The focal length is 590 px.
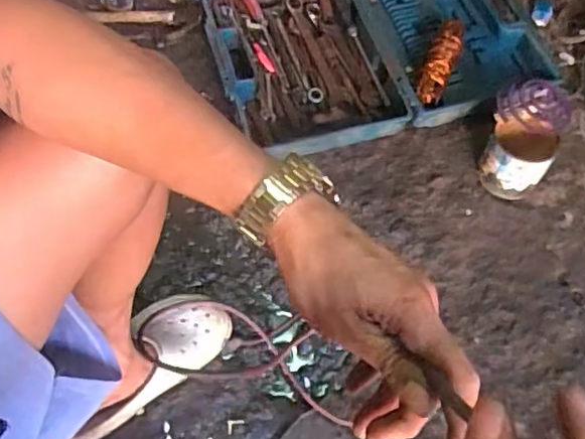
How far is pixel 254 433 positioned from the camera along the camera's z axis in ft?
2.687

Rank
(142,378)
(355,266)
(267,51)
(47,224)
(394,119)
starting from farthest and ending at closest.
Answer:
(267,51), (394,119), (142,378), (47,224), (355,266)

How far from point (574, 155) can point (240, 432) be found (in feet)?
2.379

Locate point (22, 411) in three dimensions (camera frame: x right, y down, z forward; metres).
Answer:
(-0.232, 0.162, 0.530)

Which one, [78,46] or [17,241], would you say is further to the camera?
[17,241]

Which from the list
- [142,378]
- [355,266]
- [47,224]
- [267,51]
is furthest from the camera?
[267,51]

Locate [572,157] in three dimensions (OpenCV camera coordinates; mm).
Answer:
(490, -112, 1045)

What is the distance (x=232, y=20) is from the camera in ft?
3.549

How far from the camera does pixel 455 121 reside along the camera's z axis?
1.045 metres

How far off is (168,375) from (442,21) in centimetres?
78.8

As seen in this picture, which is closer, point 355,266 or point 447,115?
point 355,266

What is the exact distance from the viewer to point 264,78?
1051 millimetres

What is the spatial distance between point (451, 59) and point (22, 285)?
2.692ft

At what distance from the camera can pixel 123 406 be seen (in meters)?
0.750

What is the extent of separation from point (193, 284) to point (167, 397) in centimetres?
16.2

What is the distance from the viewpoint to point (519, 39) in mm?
1077

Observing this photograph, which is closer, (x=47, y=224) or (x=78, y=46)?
(x=78, y=46)

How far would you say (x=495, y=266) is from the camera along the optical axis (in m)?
0.965

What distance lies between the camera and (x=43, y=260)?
44.2 centimetres

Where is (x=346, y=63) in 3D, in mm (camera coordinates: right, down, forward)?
(101, -291, 1081)

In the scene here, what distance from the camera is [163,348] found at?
80.1 centimetres

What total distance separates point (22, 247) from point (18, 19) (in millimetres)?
166

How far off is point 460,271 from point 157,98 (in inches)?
28.46
